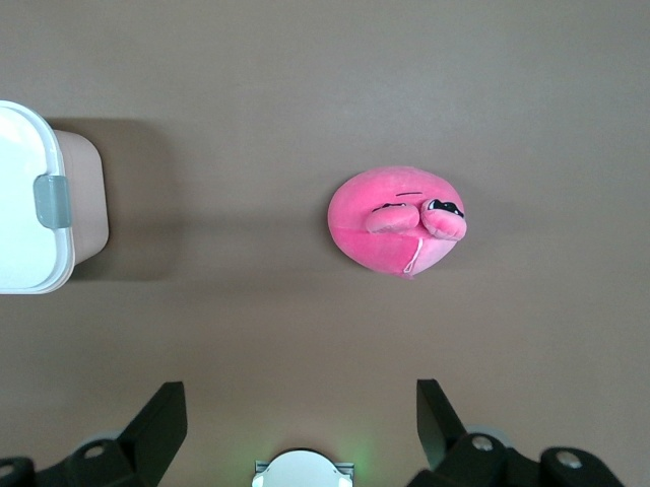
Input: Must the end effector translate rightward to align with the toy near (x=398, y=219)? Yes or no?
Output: yes
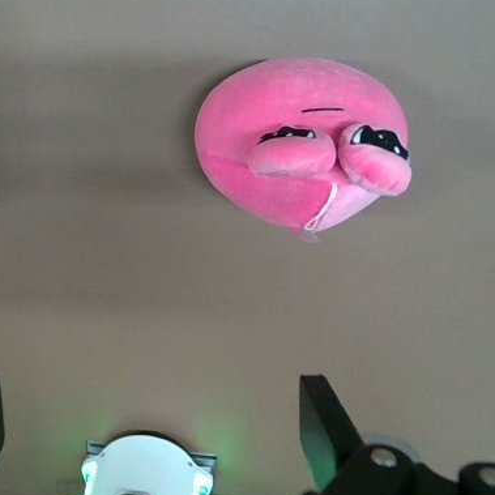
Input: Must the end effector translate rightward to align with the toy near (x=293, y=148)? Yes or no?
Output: yes
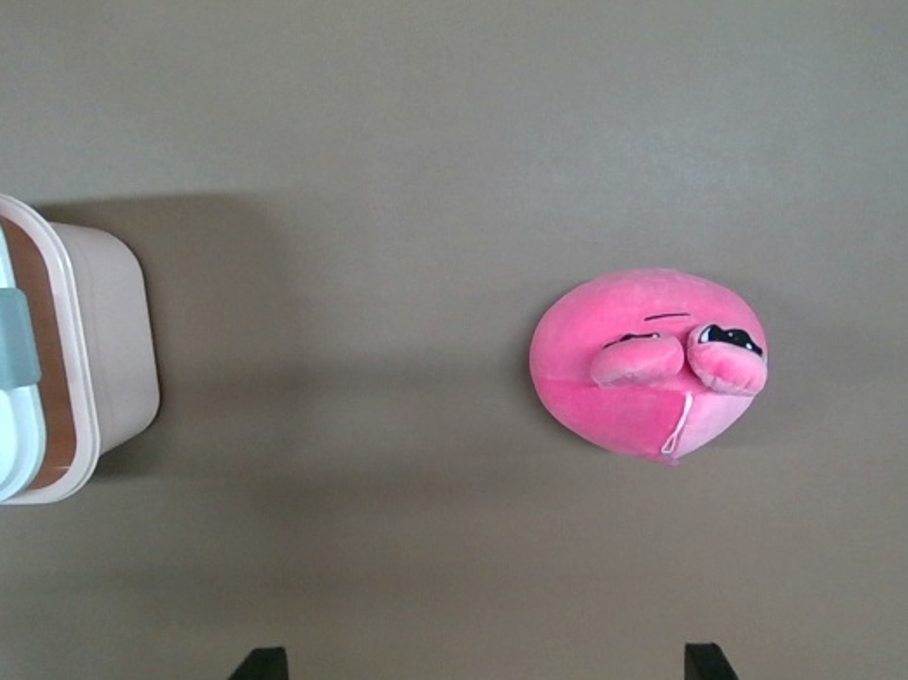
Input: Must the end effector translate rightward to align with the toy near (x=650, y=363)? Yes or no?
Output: yes
